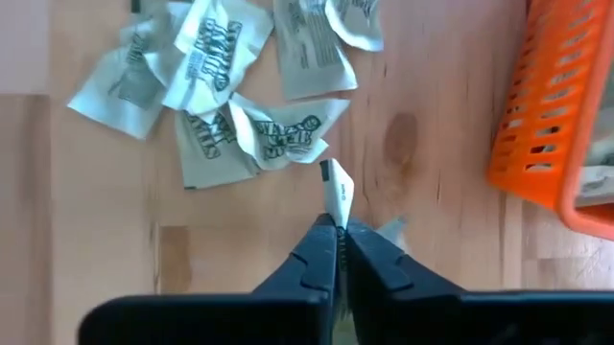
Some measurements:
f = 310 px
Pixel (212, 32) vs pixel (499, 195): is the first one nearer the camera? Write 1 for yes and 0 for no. 1
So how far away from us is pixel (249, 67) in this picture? 0.138 metres.
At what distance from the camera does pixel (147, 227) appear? 0.136 metres.
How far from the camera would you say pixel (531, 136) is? 0.125 metres.
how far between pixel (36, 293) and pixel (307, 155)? 0.129 metres.
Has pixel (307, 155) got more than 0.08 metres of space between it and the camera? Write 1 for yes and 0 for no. 1
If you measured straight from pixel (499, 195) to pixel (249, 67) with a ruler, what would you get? 0.137 metres.
